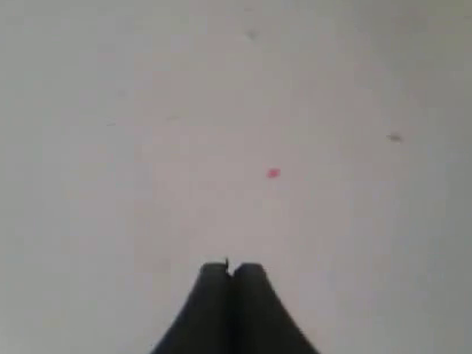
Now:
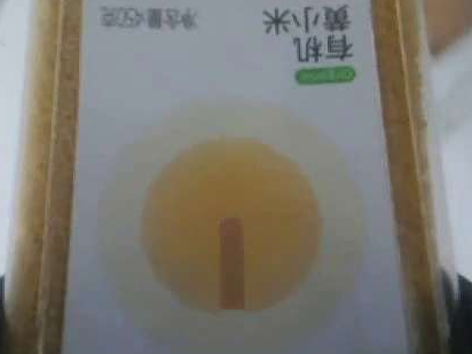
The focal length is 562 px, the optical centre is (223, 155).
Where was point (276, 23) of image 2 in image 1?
out of view
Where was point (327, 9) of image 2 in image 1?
out of view
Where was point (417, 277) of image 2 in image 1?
moved
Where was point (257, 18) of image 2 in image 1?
out of view
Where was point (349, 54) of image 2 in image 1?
out of view
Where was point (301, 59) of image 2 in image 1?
out of view
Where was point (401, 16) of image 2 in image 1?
out of view
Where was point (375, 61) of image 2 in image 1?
out of view
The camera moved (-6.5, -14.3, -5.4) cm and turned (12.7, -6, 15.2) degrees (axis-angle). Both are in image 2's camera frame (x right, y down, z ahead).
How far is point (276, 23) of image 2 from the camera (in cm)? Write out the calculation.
Match in image 1: out of view, so can't triangulate
Depth by eye ≈ 9.4 cm
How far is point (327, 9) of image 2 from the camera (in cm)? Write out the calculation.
Match in image 1: out of view, so can't triangulate
Depth by eye ≈ 9.4 cm
